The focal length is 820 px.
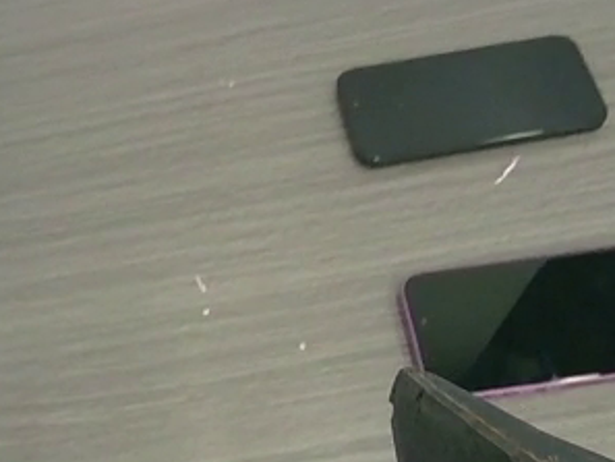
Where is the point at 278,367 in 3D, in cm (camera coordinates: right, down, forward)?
(-1.6, 7.1, 42.3)

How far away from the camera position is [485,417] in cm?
11.6

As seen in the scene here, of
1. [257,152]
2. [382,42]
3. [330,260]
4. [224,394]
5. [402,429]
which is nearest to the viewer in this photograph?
[402,429]

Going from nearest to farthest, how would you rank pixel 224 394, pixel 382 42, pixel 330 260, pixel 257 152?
1. pixel 224 394
2. pixel 330 260
3. pixel 257 152
4. pixel 382 42

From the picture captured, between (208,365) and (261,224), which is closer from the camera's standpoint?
(208,365)

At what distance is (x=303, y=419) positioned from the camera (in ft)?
1.340

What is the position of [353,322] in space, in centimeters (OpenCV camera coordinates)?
(2.3, 4.8, 43.7)

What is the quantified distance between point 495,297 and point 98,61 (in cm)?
29.4

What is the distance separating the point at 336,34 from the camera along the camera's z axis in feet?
1.782

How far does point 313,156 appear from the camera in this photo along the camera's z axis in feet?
1.617

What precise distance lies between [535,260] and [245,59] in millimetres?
220

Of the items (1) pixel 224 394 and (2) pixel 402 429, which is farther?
(1) pixel 224 394

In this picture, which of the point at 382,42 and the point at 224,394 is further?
the point at 382,42

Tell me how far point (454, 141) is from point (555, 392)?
152 mm

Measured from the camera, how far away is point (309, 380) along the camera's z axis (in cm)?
42.0

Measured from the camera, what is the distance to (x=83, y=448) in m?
0.398

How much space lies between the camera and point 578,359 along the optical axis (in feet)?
1.375

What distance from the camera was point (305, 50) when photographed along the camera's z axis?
1.759ft

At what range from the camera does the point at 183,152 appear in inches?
19.48

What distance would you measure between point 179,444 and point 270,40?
0.273 meters

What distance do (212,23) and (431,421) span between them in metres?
0.459

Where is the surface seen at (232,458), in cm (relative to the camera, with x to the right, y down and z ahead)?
(-3.7, 11.3, 39.7)

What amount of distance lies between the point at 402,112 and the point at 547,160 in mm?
85
